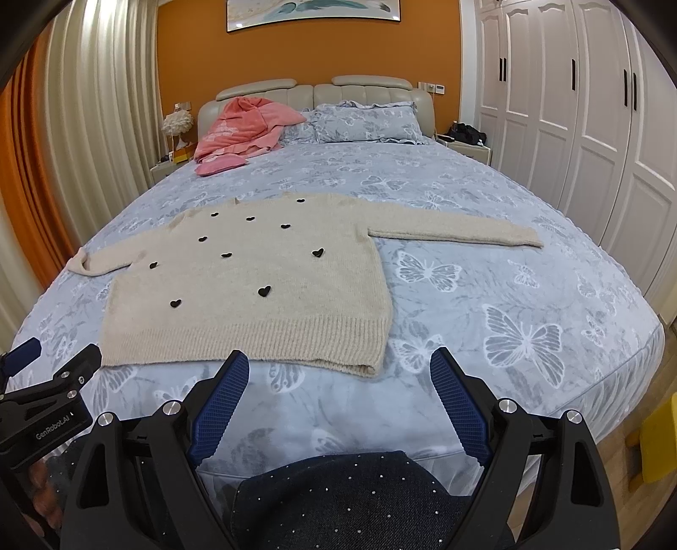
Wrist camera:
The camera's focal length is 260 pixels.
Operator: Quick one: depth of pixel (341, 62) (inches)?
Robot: 61.1 in
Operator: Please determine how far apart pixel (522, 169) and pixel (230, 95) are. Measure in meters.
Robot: 2.297 m
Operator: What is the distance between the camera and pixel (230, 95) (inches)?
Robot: 59.7 in
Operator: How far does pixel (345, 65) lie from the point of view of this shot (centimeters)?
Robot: 157.3 cm
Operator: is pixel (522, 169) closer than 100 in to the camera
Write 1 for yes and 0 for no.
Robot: 1
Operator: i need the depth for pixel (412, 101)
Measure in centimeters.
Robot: 152.6 cm
